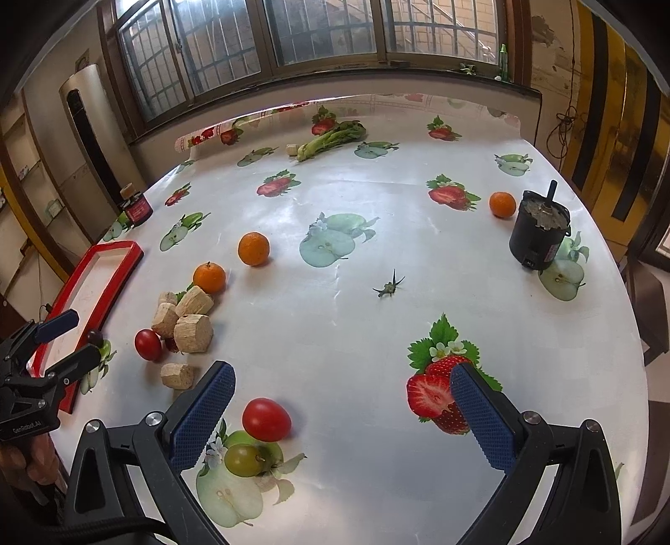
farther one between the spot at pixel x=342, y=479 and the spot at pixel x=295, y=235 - The spot at pixel x=295, y=235.
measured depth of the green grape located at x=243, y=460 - 0.134 meters.
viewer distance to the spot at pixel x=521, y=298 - 0.201 meters.
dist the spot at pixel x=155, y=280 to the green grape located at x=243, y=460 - 0.276 meters.
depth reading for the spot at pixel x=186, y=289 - 0.266 meters.
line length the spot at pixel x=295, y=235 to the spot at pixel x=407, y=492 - 0.275 meters.
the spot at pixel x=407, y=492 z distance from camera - 0.125 meters.
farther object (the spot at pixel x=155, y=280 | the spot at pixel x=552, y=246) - The spot at pixel x=155, y=280.
